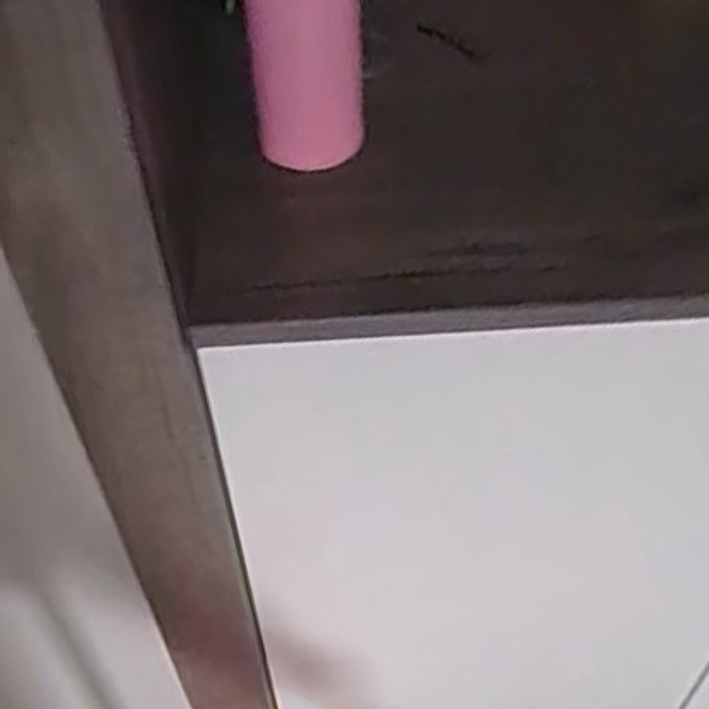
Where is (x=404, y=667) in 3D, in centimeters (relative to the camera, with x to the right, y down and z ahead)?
(4.2, 28.2, 91.2)

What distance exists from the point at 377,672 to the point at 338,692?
48mm

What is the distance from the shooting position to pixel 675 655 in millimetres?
897

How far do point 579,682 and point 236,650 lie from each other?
333mm

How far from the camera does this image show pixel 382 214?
21.67 inches

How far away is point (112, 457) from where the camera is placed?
0.56 metres

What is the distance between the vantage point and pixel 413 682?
3.029 feet

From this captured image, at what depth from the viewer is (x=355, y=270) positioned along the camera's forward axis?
52.1 centimetres

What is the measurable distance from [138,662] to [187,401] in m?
0.45

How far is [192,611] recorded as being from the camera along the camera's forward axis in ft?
2.39

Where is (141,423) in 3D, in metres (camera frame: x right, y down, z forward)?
(-0.117, 0.037, 0.532)

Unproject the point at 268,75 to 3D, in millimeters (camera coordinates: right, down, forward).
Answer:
(-48, -152, 535)

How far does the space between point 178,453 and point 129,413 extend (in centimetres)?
5.0

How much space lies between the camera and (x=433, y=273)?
20.46 inches

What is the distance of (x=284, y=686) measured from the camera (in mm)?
920

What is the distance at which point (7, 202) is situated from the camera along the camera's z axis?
0.41 metres

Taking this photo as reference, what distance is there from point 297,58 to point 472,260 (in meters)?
0.14

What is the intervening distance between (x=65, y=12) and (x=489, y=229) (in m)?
0.26
